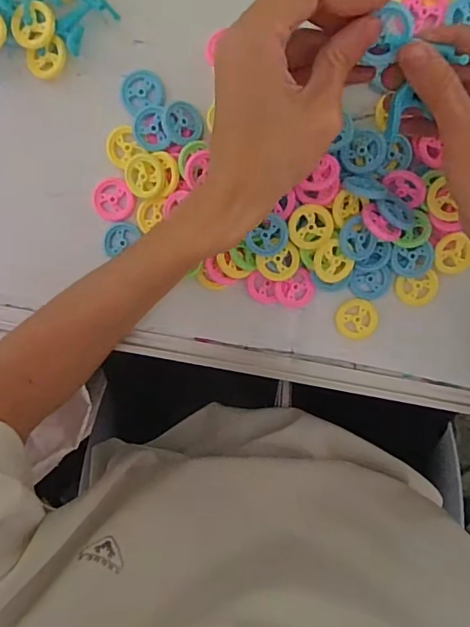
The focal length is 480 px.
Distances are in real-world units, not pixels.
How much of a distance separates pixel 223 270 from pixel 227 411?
0.614 feet

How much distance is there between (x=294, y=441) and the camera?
1.458ft

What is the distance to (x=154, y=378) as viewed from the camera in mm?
507

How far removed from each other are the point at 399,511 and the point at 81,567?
233 mm

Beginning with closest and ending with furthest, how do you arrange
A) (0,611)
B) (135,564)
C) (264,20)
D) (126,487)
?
(264,20) → (0,611) → (135,564) → (126,487)

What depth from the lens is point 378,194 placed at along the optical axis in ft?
1.028

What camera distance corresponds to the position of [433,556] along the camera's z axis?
323 mm

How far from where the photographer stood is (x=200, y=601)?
290 millimetres

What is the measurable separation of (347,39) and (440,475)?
0.457 m

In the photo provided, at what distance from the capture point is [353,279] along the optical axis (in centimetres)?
34.3

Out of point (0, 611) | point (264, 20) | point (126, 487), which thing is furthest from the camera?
point (126, 487)

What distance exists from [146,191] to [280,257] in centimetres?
10.4

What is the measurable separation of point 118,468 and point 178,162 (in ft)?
0.777

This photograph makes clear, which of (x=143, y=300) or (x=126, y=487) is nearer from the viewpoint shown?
(x=143, y=300)

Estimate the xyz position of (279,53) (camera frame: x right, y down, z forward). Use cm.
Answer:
(2.1, -12.1, 22.2)

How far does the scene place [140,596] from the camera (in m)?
0.285

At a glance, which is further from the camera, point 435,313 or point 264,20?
point 435,313

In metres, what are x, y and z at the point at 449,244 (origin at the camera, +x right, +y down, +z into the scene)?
(0.150, -0.048, 0.334)

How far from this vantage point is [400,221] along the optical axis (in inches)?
12.49

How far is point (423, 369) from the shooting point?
364 millimetres

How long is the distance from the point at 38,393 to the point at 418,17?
0.349 m

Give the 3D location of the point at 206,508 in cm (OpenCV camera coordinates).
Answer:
(-2.1, 14.3, 35.2)
